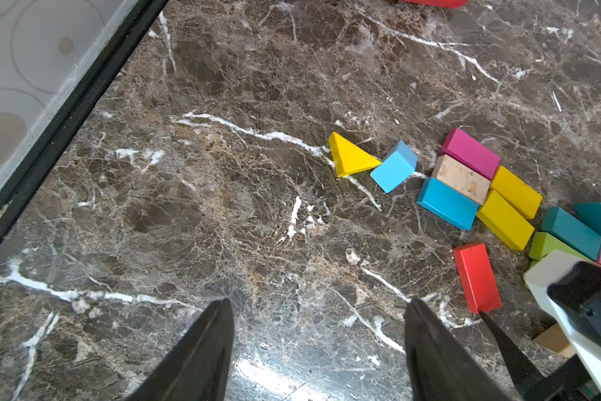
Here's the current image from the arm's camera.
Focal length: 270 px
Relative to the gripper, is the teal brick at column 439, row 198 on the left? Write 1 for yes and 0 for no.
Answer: 0
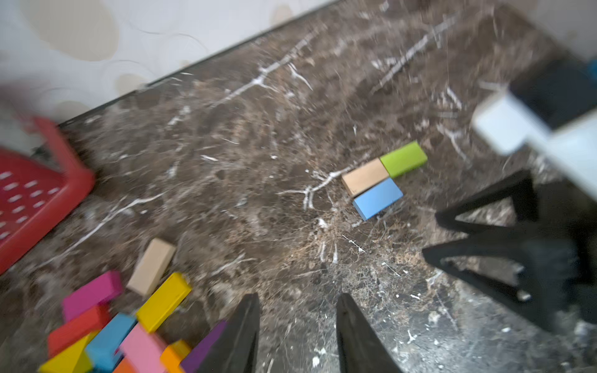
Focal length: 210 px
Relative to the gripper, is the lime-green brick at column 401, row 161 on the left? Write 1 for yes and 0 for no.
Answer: 0
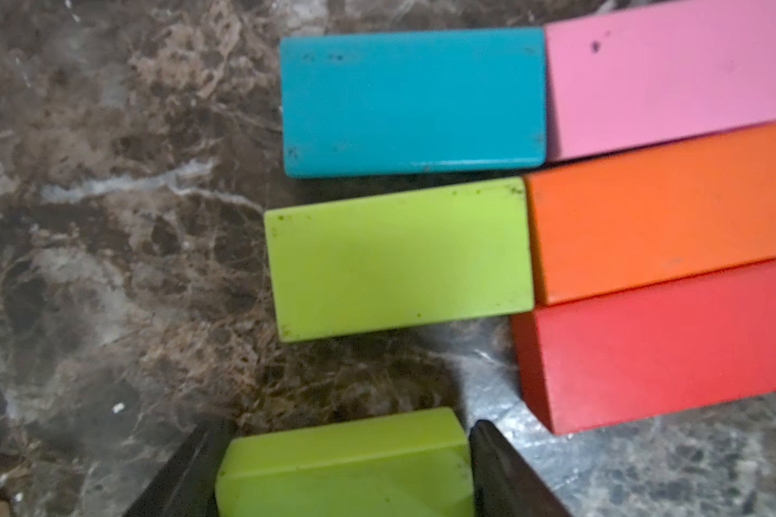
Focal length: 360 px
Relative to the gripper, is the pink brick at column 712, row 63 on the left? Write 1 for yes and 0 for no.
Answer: 0
